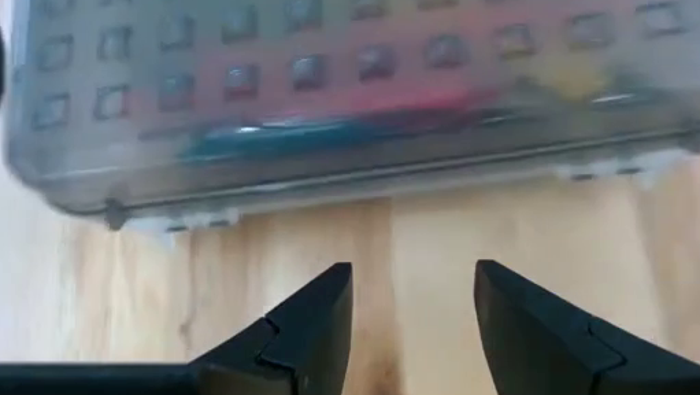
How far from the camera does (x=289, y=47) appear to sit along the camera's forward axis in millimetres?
118

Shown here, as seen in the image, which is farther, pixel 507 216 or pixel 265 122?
pixel 507 216

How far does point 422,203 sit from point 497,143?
0.182ft

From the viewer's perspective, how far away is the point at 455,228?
0.527 feet

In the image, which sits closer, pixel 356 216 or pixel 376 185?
pixel 376 185

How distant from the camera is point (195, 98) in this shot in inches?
4.63

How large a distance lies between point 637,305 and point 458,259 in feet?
0.204

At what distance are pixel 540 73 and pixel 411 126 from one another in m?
0.034

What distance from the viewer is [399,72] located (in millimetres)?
111

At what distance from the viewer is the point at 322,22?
0.118 metres

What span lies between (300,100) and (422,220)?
7.2 centimetres

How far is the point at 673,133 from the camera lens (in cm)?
11.0

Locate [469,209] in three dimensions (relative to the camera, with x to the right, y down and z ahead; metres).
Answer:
(0.044, 0.004, 0.162)

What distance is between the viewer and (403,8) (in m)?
0.116

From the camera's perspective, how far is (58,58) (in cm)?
12.9

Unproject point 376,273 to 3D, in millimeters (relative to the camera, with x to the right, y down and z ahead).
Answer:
(10, 28, 161)

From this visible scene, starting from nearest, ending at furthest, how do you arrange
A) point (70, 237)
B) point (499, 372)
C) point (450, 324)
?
1. point (499, 372)
2. point (450, 324)
3. point (70, 237)

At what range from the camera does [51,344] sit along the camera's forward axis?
17.2 cm

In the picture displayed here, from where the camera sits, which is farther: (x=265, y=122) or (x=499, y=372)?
(x=265, y=122)

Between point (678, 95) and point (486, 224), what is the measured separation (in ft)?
0.240

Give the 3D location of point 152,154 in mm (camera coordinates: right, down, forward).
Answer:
(-51, -11, 117)

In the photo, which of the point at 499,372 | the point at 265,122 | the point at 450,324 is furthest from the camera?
the point at 450,324

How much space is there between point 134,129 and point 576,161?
0.118 meters
